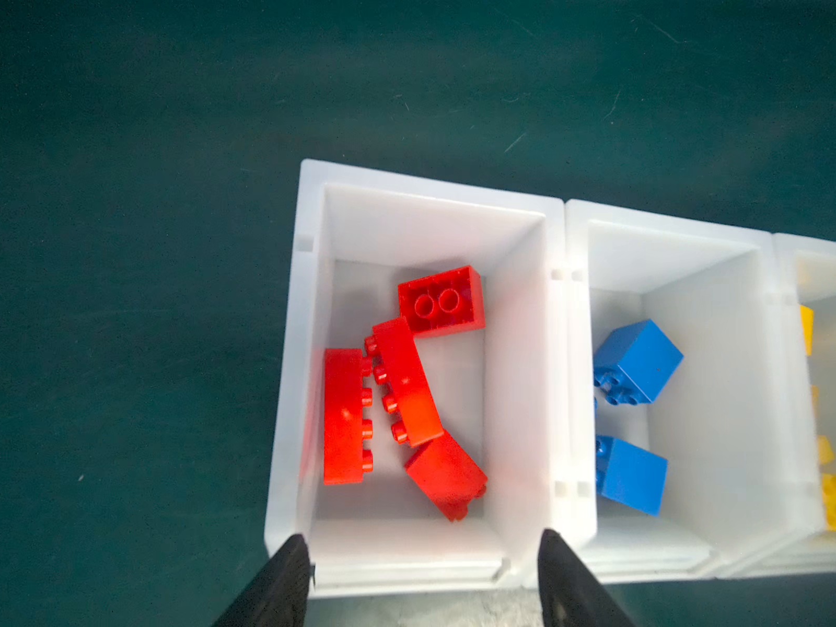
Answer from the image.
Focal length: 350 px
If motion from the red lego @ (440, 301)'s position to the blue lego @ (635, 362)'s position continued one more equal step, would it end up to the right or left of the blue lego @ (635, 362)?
Right
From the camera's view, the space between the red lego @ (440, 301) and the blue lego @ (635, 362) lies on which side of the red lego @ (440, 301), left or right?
Right
